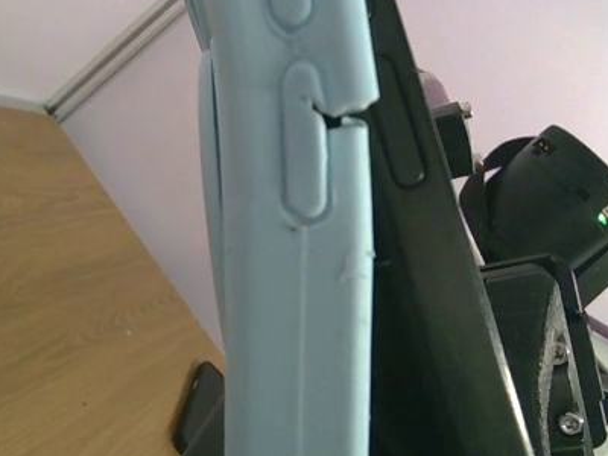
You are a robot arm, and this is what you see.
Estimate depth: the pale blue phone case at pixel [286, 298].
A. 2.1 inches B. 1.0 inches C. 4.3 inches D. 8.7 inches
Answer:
A
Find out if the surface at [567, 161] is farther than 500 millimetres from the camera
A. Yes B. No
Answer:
B
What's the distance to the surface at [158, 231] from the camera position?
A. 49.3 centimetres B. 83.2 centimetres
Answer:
B
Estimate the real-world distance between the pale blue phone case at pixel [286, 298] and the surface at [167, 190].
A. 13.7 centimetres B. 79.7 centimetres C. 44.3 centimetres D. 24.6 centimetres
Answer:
B
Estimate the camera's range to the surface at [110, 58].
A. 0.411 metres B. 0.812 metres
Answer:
B
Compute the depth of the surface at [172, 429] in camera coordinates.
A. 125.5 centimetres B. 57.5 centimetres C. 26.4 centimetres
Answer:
B
